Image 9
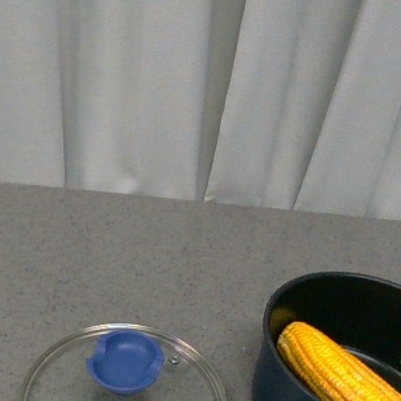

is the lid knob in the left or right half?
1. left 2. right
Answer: 1
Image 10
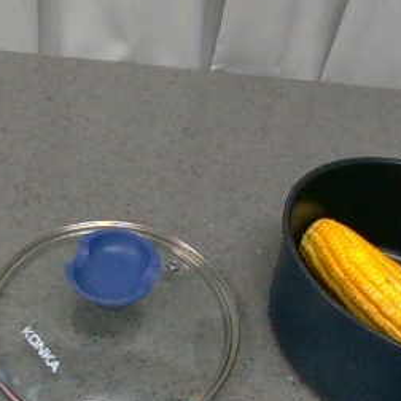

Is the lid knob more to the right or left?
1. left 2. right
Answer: 1
